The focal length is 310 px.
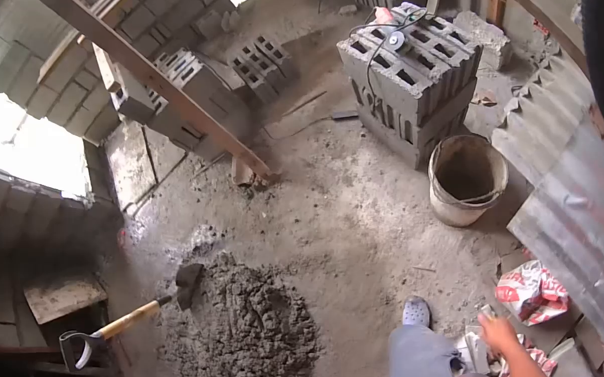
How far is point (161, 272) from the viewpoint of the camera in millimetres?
1740

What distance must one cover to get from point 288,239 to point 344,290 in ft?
1.255

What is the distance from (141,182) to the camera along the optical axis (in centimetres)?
201.8

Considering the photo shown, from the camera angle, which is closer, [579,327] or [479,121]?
[579,327]

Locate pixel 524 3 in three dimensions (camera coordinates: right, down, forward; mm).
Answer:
(463, -427, 443)

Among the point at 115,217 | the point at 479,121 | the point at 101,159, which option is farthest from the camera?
the point at 101,159

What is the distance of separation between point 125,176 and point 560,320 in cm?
284.9

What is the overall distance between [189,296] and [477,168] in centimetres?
146.8

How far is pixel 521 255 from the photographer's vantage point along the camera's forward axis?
113.5 centimetres

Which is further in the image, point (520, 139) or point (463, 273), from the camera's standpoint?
point (463, 273)

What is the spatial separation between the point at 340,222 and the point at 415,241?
0.373 meters

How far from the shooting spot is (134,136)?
2.211 meters

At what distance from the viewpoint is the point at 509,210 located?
1.214 m

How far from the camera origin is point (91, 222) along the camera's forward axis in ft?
6.294

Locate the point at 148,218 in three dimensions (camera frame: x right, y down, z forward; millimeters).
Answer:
(-1036, 172, 1885)

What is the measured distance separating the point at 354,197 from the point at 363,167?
161 mm

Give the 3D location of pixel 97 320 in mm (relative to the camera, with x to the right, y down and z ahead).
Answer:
(-1394, 822, 1584)

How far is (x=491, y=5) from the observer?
53.09 inches

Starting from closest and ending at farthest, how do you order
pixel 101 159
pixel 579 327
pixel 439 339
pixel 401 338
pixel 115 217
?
pixel 439 339
pixel 401 338
pixel 579 327
pixel 115 217
pixel 101 159

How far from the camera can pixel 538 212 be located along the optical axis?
1.990ft

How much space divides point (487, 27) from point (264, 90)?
1.401 m

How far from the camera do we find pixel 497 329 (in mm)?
525
